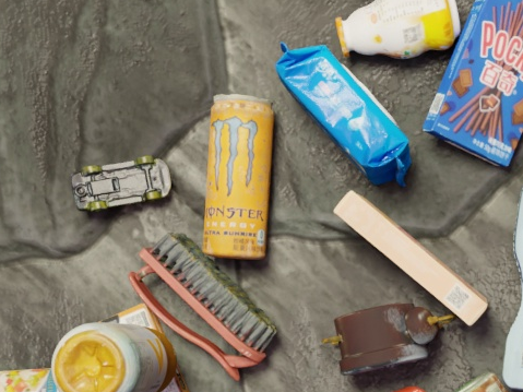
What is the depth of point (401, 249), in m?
0.892
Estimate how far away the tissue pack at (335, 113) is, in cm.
89.8
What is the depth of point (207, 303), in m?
0.897
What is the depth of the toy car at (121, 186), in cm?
93.8
